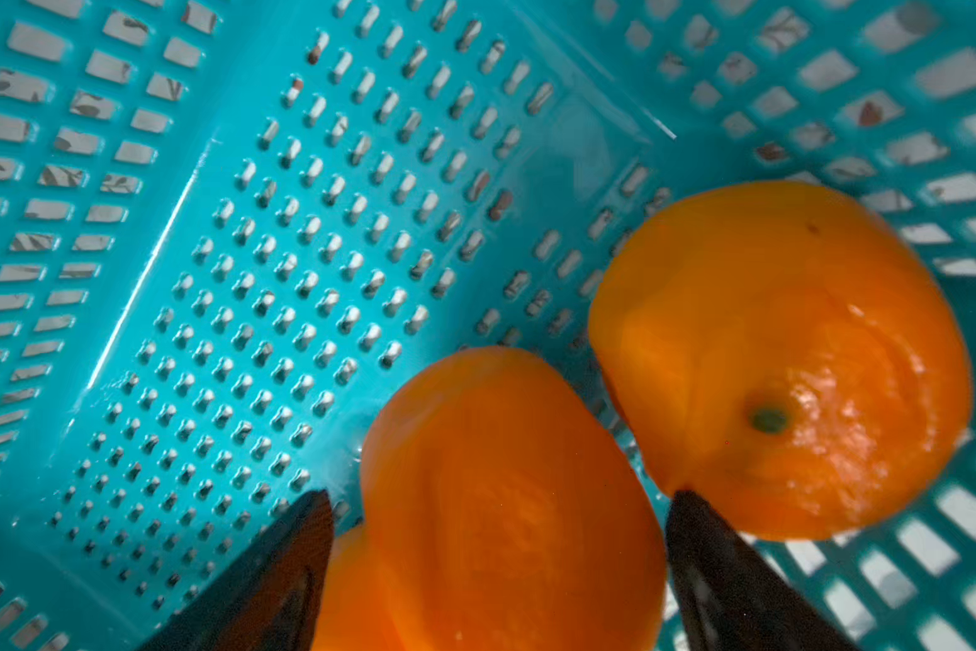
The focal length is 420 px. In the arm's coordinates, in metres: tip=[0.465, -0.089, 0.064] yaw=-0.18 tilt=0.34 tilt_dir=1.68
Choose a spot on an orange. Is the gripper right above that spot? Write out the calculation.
Orange: pixel (512, 525)
Spot straight below the gripper: (507, 517)
Error right in the picture ≈ 0.002 m
Error up in the picture ≈ 0.007 m
Picture right, in the arm's axes = (cos(yaw), sin(yaw)) = (cos(-0.18), sin(-0.18)) = (0.984, -0.179)
Picture up, in the arm's axes = (-sin(yaw), cos(yaw)) = (0.179, 0.984)
Move = error right × picture right + error up × picture up = 0.002 × (0.984, -0.179) + 0.007 × (0.179, 0.984) = (0.003, 0.007) m
New position = tip + move = (0.465, -0.089) + (0.003, 0.007) = (0.468, -0.082) m
Length of the move = √(0.003² + 0.007²) = 0.008 m
Lined up (within 0.02 m)? 0.008 < 0.02, so yes
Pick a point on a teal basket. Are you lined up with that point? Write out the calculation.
Teal basket: pixel (302, 145)
Spot straight below the gripper: (507, 517)
Error right in the picture ≈ -0.070 m
Error up in the picture ≈ 0.083 m
Picture right, in the arm's axes = (cos(yaw), sin(yaw)) = (cos(-0.18), sin(-0.18)) = (0.984, -0.179)
Picture up, in the arm's axes = (-sin(yaw), cos(yaw)) = (0.179, 0.984)
Move = error right × picture right + error up × picture up = -0.070 × (0.984, -0.179) + 0.083 × (0.179, 0.984) = (-0.054, 0.094) m
New position = tip + move = (0.465, -0.089) + (-0.054, 0.094) = (0.411, 0.005) m
Length of the move = √((-0.054)² + 0.094²) = 0.108 m
Lined up (within 0.02 m)? 0.108 ≥ 0.02, so no
